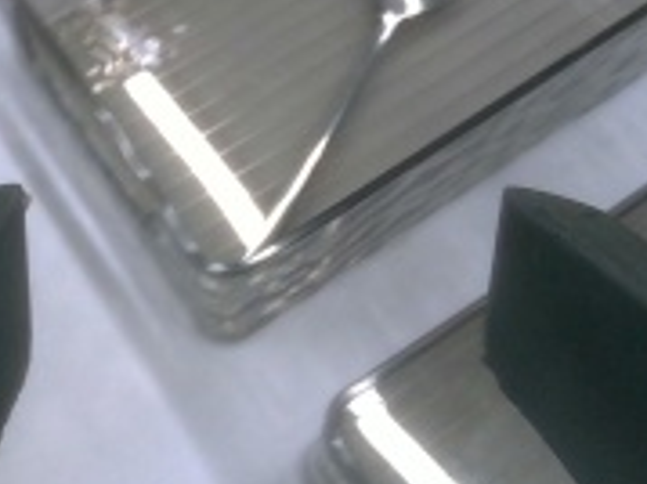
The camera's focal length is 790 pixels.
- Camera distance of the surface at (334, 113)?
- around 11.6 in
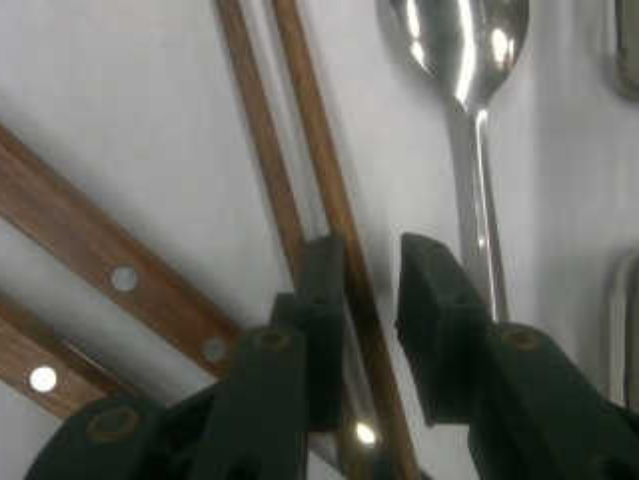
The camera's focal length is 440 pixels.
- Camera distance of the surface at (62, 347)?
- around 4.2 in
